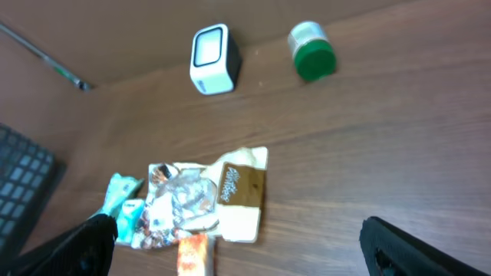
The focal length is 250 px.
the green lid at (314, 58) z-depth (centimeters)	40.3
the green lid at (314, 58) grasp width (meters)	0.062
